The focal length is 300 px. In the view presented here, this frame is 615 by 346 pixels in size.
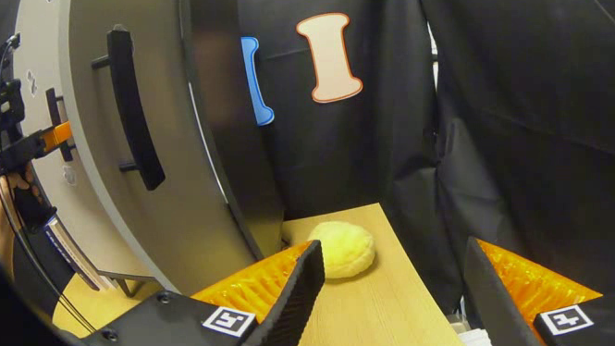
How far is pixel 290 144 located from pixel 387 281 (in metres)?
0.537

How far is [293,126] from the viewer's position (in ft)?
2.941

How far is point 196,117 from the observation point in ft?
1.298

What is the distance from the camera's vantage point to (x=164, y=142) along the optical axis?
0.319m

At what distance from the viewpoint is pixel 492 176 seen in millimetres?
680

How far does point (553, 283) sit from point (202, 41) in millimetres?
479

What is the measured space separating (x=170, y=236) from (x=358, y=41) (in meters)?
0.800

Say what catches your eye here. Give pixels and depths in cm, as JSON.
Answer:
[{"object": "wooden table", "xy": [375, 336], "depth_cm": 44.3}]

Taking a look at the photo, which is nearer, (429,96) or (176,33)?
(176,33)

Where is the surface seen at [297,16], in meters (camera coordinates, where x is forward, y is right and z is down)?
(0.786, -0.059, -0.524)

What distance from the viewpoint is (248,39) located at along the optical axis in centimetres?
74.0

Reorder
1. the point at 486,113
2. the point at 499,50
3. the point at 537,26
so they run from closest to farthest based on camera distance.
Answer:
the point at 537,26 → the point at 499,50 → the point at 486,113

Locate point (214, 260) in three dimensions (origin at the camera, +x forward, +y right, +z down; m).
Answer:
(0.381, -0.134, 0.137)

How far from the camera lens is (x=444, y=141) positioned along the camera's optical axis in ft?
2.747

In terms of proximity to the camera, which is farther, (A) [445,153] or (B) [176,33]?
(A) [445,153]

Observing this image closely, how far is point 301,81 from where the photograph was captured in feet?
2.800

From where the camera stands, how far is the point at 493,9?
40.0 centimetres

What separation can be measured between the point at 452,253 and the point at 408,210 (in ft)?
0.783
